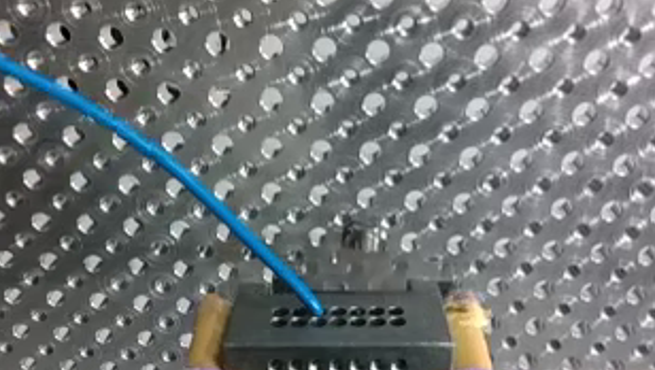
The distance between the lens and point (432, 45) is 24.8 centimetres.
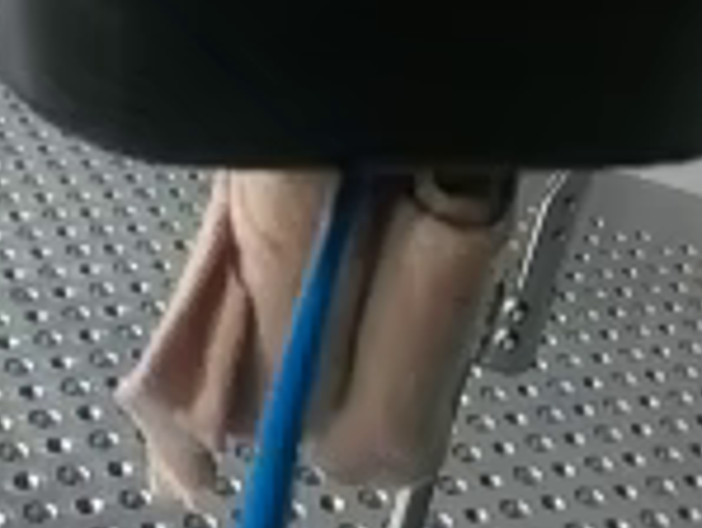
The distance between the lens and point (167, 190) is 58.1 centimetres.
